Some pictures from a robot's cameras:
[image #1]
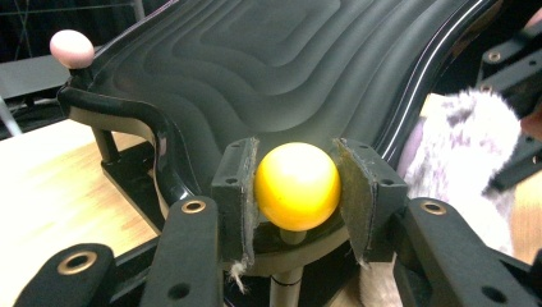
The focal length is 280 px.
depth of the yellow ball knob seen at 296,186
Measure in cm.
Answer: 7.9 centimetres
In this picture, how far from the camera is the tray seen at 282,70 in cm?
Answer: 19.5 centimetres
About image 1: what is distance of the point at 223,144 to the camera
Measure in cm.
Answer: 16.6 centimetres
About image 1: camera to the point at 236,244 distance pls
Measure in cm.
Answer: 7.4 centimetres
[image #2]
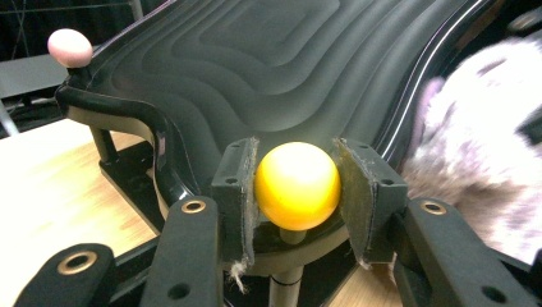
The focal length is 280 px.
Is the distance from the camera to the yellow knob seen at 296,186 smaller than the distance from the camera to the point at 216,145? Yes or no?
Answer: yes
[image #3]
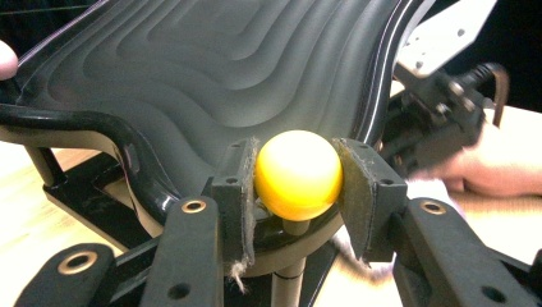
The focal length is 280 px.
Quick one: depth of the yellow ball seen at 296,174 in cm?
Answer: 8.0 centimetres
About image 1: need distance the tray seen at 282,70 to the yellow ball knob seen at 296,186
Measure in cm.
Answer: 13.4 centimetres
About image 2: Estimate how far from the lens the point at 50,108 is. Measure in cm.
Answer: 165.4 centimetres
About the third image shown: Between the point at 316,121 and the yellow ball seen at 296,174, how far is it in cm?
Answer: 9.1 centimetres
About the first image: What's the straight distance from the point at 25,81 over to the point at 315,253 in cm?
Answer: 173.0 centimetres
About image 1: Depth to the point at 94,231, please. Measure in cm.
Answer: 24.1 centimetres
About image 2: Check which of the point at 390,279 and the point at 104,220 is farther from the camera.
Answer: the point at 104,220
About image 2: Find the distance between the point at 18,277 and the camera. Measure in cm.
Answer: 20.4 centimetres
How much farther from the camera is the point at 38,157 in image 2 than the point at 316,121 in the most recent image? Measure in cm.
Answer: 15.6 centimetres
